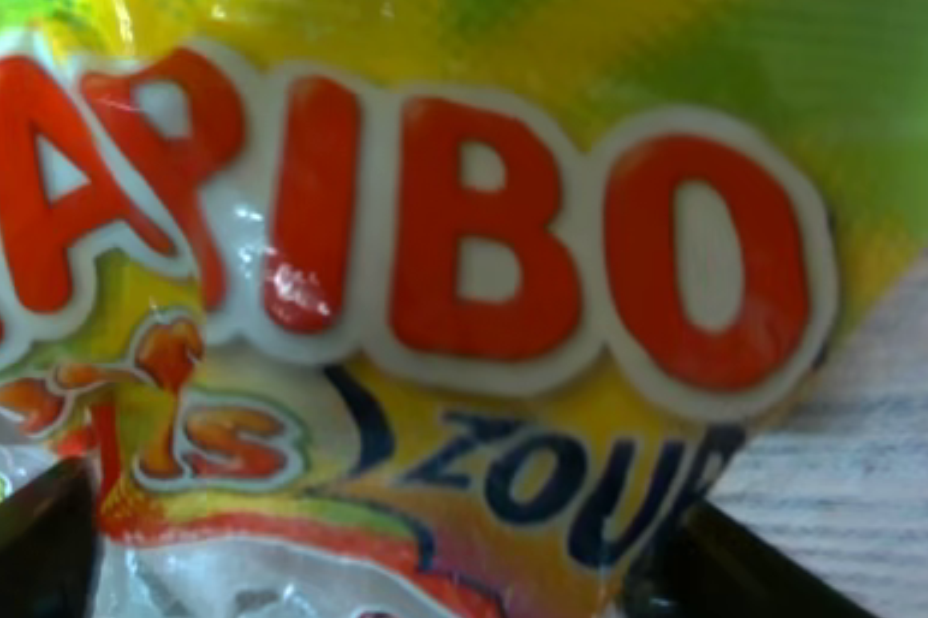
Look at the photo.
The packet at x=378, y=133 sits 2.0 in from the gripper's fingertips.
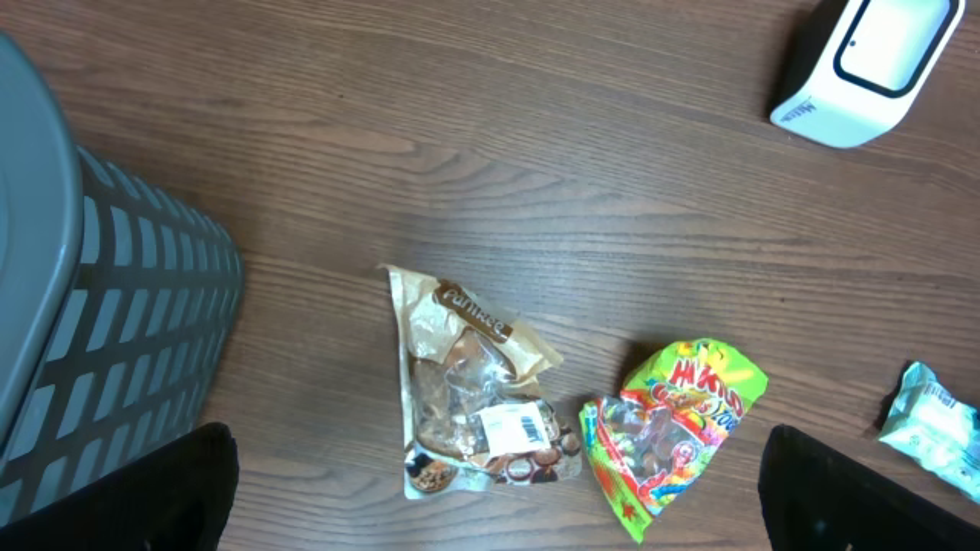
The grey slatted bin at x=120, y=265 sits 7.8 in from the gripper's fingertips.
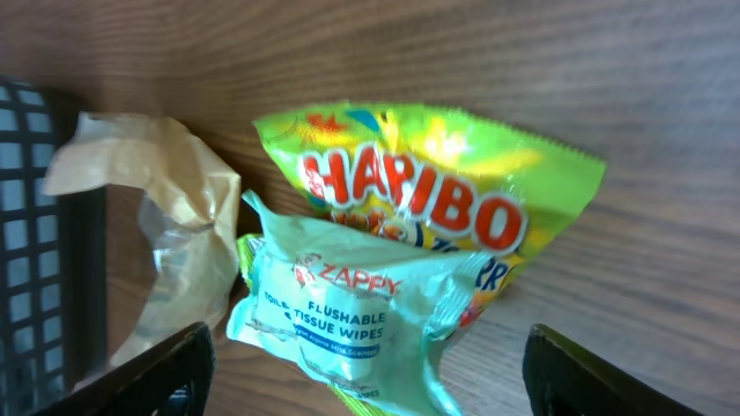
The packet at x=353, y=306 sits 1.7 in from the gripper's fingertips.
